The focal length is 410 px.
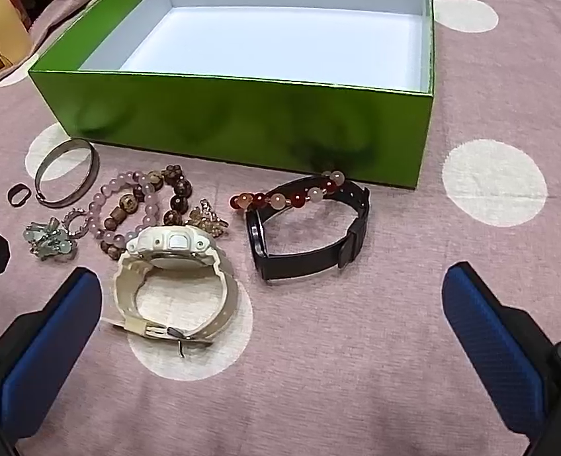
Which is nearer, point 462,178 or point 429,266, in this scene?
point 429,266

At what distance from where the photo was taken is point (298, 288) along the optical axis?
8.52 inches

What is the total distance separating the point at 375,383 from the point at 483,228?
0.11 meters

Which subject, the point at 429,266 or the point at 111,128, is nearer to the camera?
the point at 429,266

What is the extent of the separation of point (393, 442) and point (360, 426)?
0.02 m

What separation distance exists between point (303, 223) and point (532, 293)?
139mm

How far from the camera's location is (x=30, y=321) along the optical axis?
0.08 metres

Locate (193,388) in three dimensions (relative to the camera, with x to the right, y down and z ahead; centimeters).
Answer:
(-4.3, 8.3, 19.5)

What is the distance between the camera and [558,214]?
21.1 cm

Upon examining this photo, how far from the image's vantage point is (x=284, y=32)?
335 millimetres

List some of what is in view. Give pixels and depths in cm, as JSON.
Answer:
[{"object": "chunky cream plastic watch", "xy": [174, 275], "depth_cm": 23.0}, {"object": "black strap watch", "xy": [310, 232], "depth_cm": 23.3}]

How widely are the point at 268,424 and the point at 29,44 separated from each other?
487 mm

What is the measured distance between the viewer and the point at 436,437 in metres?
0.17

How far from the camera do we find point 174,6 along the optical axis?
38.9 cm

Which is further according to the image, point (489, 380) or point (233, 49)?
point (233, 49)

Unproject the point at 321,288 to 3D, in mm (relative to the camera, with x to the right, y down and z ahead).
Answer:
(21, 33, 214)

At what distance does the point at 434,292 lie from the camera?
0.20 meters

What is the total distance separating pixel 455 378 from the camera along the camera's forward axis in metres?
0.18
